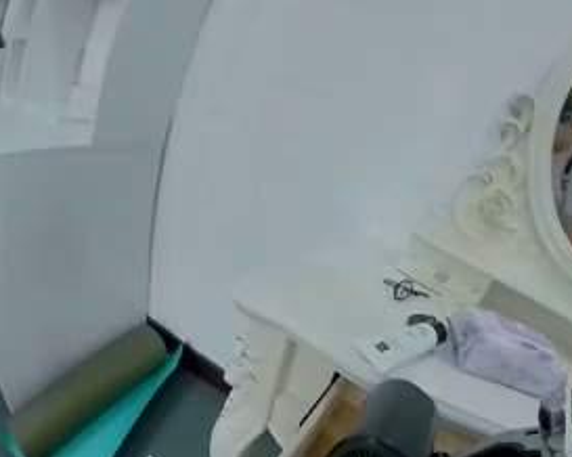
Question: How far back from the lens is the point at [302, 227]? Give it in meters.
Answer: about 0.844 meters

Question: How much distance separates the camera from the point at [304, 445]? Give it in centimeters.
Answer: about 26.9 centimeters

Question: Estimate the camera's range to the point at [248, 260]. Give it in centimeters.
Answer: about 96.1 centimeters

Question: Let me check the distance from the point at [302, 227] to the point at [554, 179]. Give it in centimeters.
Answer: about 59.3 centimeters

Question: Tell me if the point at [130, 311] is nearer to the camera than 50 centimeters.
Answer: no

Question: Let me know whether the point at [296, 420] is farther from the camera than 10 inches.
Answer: yes

